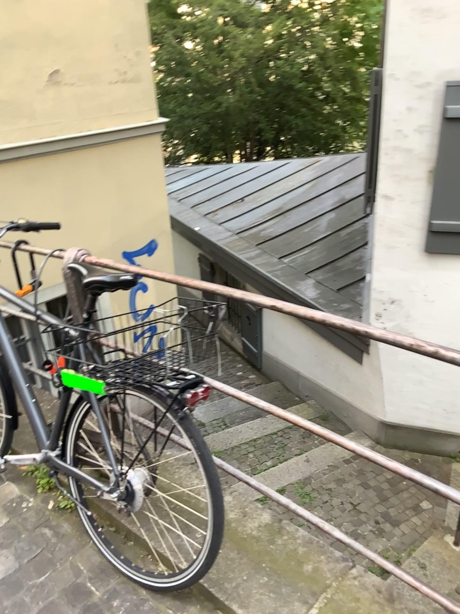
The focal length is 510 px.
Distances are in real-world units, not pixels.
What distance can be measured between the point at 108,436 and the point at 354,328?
46.3 inches

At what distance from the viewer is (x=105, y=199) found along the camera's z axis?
456 cm

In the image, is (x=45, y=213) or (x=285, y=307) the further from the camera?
(x=45, y=213)

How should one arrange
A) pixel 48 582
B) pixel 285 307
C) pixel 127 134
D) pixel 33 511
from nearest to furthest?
pixel 285 307
pixel 48 582
pixel 33 511
pixel 127 134

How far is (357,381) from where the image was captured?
4926 mm

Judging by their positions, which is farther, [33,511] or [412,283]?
[412,283]

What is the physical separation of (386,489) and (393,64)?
3.30 metres

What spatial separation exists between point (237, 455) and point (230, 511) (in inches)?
112

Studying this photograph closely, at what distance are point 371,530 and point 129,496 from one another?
2.77 metres

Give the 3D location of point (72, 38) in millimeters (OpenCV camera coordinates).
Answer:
(-1237, -2074, 3951)

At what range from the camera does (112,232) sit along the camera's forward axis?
471 cm

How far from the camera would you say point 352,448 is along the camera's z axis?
1239 mm

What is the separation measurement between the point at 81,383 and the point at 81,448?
0.86m

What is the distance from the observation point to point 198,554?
169cm

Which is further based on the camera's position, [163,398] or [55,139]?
[55,139]

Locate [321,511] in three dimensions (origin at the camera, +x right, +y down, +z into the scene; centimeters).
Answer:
(71, 162, 401)

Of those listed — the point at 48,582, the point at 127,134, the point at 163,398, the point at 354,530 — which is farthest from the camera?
the point at 127,134

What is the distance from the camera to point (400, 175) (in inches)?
147

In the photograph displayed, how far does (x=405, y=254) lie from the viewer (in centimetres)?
396

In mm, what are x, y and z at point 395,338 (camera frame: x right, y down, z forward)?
(346, 69, 1070)

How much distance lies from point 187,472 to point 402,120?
2842 mm

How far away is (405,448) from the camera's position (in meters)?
4.69

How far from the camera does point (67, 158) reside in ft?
13.7
